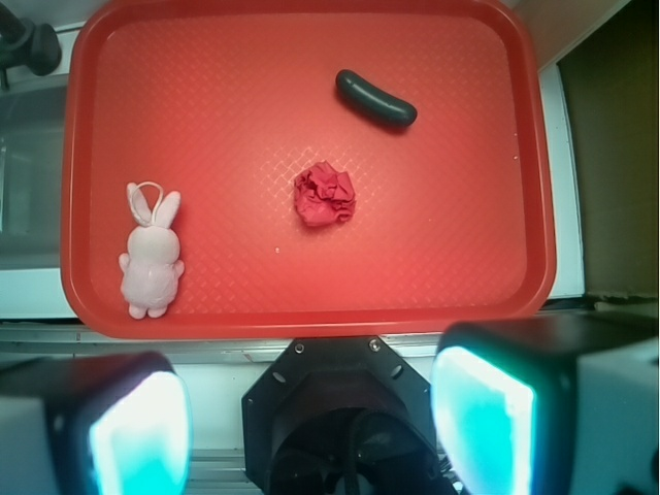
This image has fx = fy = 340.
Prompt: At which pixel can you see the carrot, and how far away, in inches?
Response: Carrot not found.

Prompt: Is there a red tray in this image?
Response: Yep.

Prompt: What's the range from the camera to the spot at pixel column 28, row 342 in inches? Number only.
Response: 10.9

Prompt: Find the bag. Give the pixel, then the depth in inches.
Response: No bag visible.

